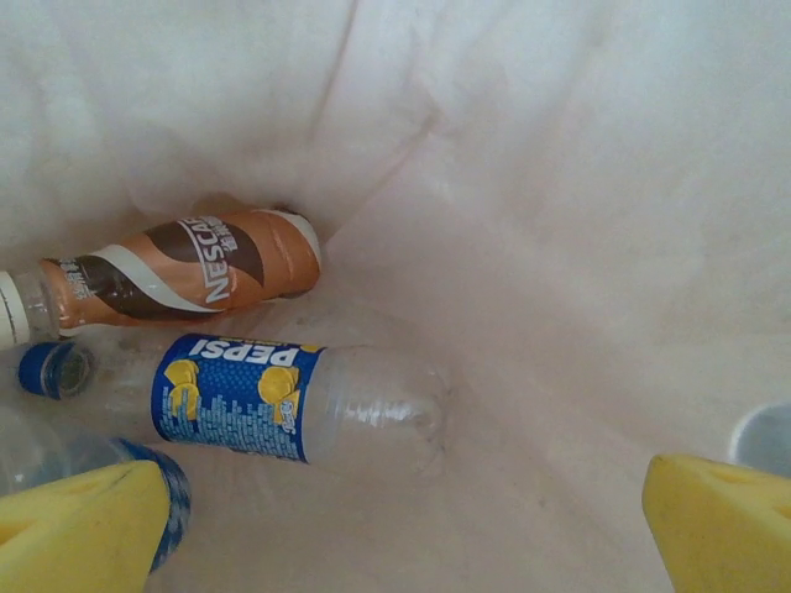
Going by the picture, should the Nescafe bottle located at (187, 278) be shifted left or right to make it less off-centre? Right
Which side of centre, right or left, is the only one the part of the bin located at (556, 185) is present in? Right
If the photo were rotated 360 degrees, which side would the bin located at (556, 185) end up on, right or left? Right
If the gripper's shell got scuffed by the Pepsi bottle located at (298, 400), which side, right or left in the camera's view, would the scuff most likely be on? Left
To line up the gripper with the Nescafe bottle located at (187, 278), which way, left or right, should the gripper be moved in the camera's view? Left
